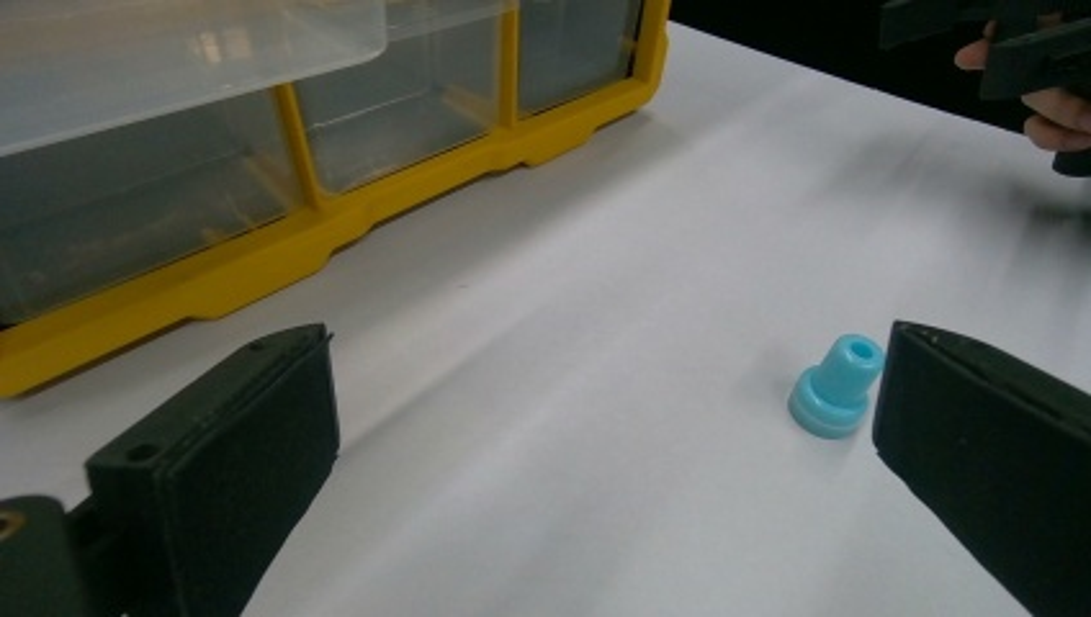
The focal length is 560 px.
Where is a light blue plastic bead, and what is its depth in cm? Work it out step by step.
Location: (827, 404)
Edge pixels: (813, 433), (861, 337)
Span in the image = √((861 - 813)² + (433 - 337)²) = 107 px
True span ≈ 4.1 cm
Distance = focal length × true span / span in the image = 560 × 4.1 / 107 = 21.5 cm
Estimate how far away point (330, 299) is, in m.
0.246
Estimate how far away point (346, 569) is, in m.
0.167
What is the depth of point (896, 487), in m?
0.199
